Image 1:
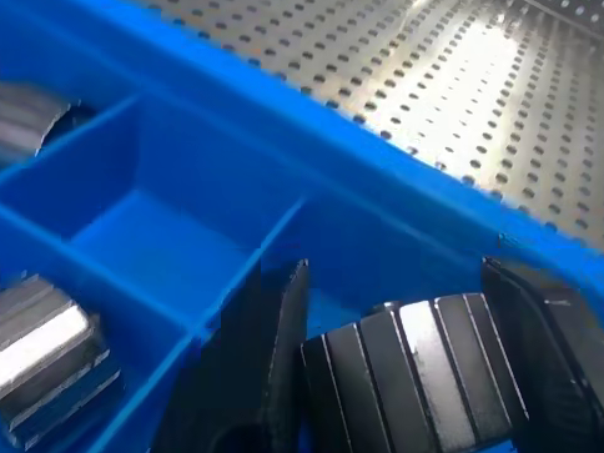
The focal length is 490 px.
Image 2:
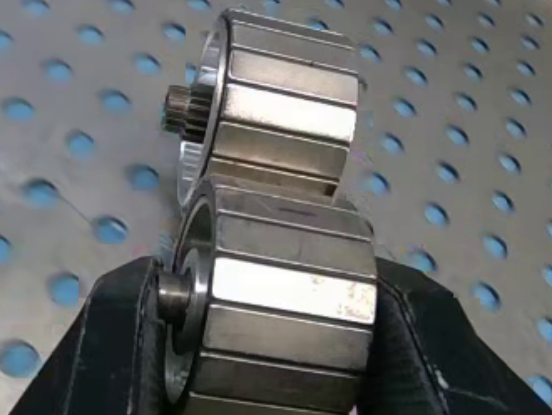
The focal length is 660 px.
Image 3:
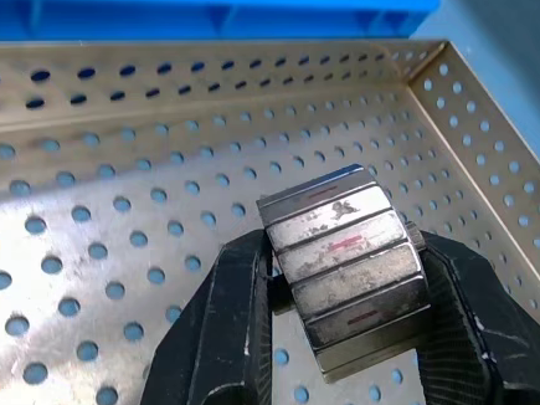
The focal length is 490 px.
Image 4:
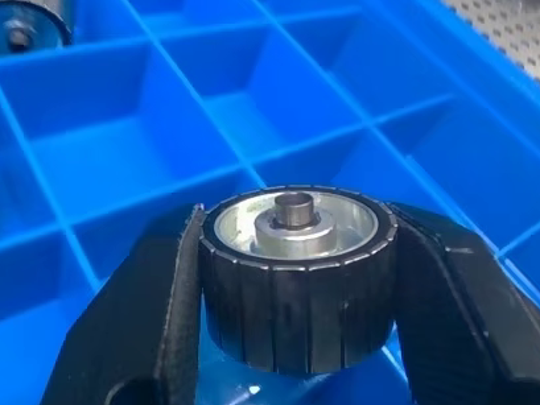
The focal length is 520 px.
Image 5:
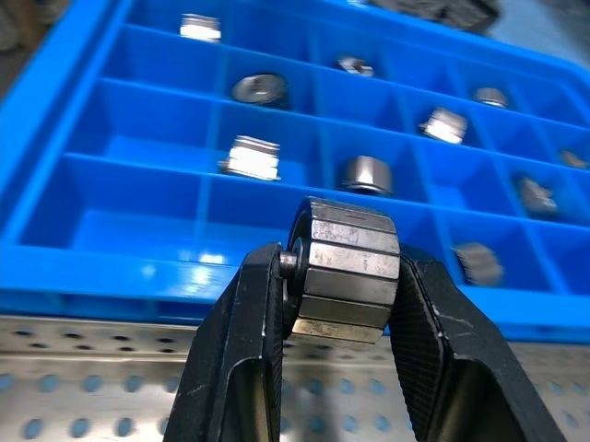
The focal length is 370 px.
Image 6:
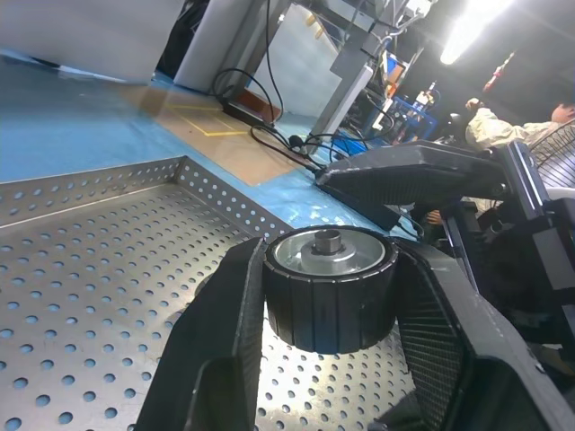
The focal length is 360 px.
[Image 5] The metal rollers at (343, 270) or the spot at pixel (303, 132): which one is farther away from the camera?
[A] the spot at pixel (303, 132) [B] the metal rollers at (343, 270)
[A]
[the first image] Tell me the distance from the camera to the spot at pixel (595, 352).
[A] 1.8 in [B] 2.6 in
[B]
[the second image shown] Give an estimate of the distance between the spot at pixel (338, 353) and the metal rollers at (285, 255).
0.5 in
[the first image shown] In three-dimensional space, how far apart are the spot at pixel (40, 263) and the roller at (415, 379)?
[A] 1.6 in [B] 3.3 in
[B]
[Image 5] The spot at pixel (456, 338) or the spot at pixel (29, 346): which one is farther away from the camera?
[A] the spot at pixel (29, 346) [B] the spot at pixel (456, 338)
[A]
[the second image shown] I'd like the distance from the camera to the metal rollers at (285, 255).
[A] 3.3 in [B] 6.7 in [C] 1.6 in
[A]
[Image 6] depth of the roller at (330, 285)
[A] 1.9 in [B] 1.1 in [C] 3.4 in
[C]
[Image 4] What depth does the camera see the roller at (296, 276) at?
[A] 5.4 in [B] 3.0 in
[B]
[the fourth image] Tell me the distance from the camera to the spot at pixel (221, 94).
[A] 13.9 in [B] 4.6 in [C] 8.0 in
[C]
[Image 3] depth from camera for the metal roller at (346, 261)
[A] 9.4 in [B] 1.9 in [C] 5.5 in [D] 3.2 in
[D]
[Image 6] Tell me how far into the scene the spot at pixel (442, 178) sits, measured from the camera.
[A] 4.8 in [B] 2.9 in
[A]
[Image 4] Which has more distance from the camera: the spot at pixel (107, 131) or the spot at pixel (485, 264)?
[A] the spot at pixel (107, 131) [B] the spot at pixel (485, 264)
[A]
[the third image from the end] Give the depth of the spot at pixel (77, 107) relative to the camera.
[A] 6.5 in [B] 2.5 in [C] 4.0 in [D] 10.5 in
[A]
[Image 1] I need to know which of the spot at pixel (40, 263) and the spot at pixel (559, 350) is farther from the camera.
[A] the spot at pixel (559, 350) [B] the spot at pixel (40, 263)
[B]
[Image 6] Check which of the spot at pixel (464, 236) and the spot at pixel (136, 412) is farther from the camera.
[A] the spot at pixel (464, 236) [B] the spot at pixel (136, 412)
[B]
